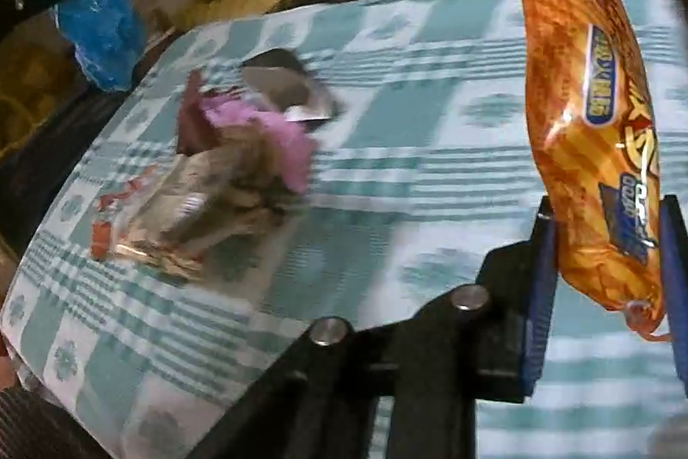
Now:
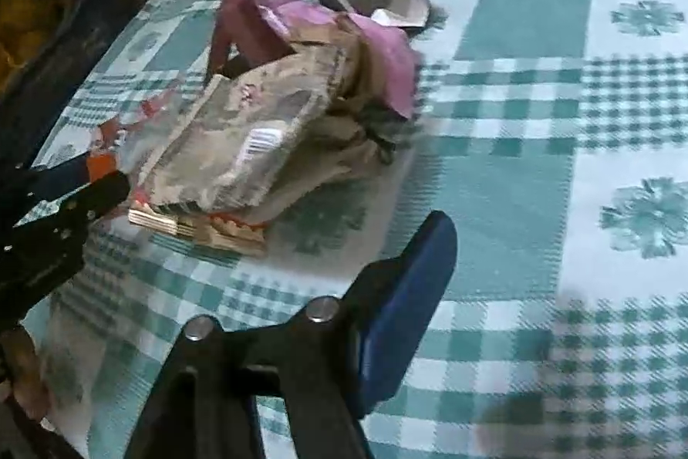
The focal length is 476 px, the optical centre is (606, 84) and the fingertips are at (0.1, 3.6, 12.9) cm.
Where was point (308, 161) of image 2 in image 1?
[224, 220]
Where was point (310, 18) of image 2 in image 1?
[240, 115]
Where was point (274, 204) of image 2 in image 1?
[196, 246]
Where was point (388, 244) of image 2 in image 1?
[272, 280]
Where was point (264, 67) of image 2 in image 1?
[201, 153]
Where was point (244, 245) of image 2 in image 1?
[189, 273]
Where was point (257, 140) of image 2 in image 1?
[188, 205]
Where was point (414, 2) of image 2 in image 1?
[320, 100]
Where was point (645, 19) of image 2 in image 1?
[490, 112]
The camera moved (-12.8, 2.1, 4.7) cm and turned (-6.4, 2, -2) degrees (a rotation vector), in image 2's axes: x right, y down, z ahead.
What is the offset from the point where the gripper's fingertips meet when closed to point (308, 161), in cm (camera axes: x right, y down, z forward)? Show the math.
In image 1: (224, 220)
Lens distortion: too large to triangulate
Depth ≈ 17.4 cm
Right of the camera ≈ -12.9 cm
Down from the camera ≈ 3.4 cm
From the fingertips = (right, down, depth) − fingertips = (-12.9, 3.4, 17.4) − (0.1, 3.6, 12.9) = (-13.0, -0.2, 4.5) cm
Would the fingertips close on that exact spot? no
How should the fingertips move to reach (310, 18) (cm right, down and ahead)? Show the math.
In image 1: (240, 115)
Lens distortion: too large to triangulate
Depth ≈ 23.0 cm
Right of the camera ≈ -16.8 cm
Down from the camera ≈ -3.7 cm
From the fingertips = (right, down, depth) − fingertips = (-16.8, -3.7, 23.0) − (0.1, 3.6, 12.9) = (-16.9, -7.3, 10.1) cm
Would the fingertips close on that exact spot? no
